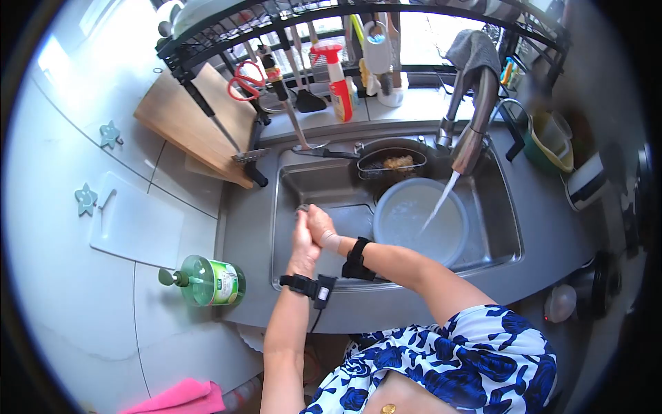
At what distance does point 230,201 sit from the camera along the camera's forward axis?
636mm

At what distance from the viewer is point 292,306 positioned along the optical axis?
14.13 inches

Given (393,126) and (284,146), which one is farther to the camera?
(284,146)

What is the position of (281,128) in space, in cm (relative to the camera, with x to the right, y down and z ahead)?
(-17.5, -24.7, 71.1)

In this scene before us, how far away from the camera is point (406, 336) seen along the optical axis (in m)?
0.275

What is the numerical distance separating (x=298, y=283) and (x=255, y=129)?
47.9 centimetres

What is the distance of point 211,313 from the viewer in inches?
19.25

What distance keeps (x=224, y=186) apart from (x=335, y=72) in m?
0.492

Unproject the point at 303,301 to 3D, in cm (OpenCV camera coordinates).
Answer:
(-5.3, 20.2, 37.8)

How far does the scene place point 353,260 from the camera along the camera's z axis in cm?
41.6

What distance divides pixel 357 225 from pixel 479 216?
0.491 m

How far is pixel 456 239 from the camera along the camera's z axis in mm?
576

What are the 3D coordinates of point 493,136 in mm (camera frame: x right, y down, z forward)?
(561, -213, 546)

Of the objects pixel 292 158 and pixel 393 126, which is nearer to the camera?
pixel 393 126

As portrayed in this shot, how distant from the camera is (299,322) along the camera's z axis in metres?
0.349

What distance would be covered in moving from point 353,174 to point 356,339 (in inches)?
20.75

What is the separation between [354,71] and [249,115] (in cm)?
35.9

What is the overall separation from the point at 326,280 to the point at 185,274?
0.308 m

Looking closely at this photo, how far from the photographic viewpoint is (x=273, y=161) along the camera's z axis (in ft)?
2.207

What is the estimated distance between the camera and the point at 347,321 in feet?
1.586
